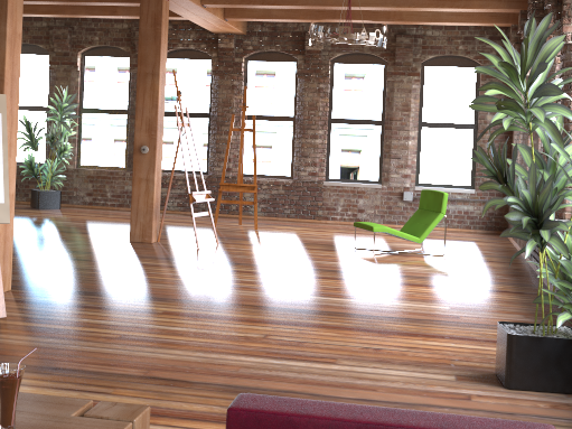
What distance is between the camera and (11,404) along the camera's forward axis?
2409mm

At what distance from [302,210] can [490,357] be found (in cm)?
1028

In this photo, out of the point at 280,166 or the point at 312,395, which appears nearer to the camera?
the point at 312,395

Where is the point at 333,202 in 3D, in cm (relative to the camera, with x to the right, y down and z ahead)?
(77, -21, 1657)

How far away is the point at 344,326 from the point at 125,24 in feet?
35.7

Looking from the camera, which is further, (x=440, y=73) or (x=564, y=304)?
(x=440, y=73)

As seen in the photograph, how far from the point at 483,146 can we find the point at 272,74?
3.67 m

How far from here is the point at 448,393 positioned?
5470 millimetres

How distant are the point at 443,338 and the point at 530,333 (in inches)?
48.2

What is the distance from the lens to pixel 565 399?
5.51 m

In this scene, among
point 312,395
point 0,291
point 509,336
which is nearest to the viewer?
point 312,395

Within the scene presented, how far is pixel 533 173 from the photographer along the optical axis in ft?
18.0

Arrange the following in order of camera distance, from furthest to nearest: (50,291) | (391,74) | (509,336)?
(391,74) > (50,291) > (509,336)

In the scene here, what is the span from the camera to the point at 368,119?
16570 millimetres

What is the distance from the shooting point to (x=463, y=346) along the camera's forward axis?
22.3 feet

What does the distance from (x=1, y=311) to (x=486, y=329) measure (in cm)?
351

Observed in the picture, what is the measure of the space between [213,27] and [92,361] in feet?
34.9

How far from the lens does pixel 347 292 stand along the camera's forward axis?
8.91 m

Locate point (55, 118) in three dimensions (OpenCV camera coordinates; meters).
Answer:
(-3.88, -1.62, 16.41)

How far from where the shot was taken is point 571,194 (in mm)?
5873

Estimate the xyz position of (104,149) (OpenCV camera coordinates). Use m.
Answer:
(-3.19, -1.14, 17.26)

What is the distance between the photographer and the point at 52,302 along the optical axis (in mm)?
7534

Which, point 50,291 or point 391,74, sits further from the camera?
point 391,74
